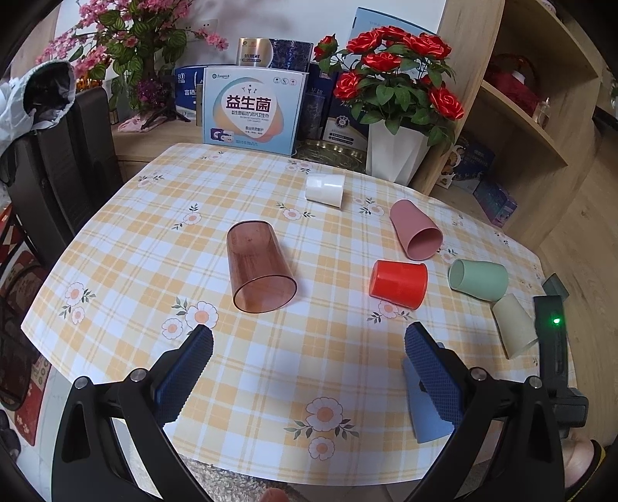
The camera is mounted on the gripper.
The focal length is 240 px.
1. I'm trying to tell which is farther from the camera, the surface at <195, 166> or the surface at <177, 83>.
surface at <177, 83>
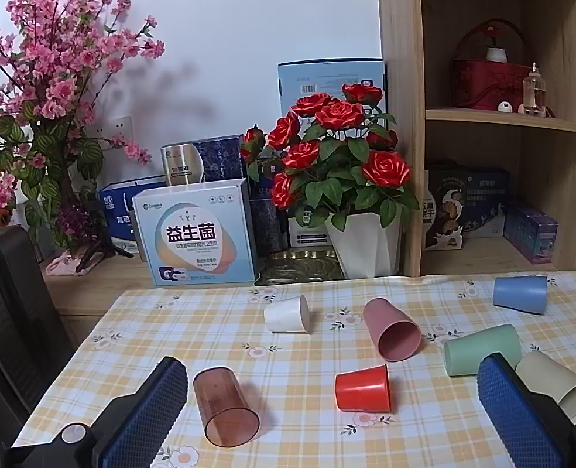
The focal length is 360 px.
2. I'm trying to tell which is farther from the camera, the surface at <332, 188> or the surface at <182, 189>.
surface at <182, 189>
